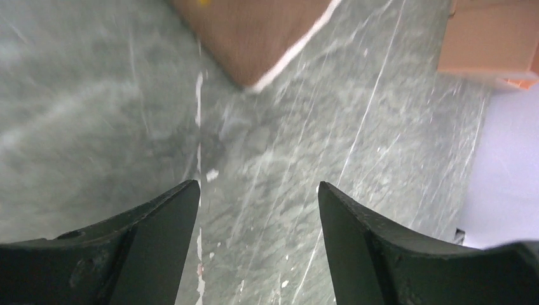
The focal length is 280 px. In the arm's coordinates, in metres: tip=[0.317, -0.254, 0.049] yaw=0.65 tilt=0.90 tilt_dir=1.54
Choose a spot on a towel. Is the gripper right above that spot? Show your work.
Towel: pixel (253, 33)
Spot straight below the gripper: (220, 168)
Offset right in the image: about 0.010 m
Offset up in the image: about 0.081 m
Image right, in the arm's axes = (cos(yaw), sin(yaw)) = (cos(0.65), sin(0.65)) = (0.796, 0.605)
Image up, in the arm's axes = (-sin(yaw), cos(yaw)) = (-0.605, 0.796)
Move = offset right * image right + offset up * image up = 0.010 * (0.796, 0.605) + 0.081 * (-0.605, 0.796) = (-0.041, 0.071) m
Target = tip + move = (0.317, -0.254) + (-0.041, 0.071) = (0.276, -0.183) m
Length of the move = sqrt((-0.041)^2 + 0.071^2) = 0.082 m
Lined up (within 0.02 m)? 0.082 >= 0.02, so no
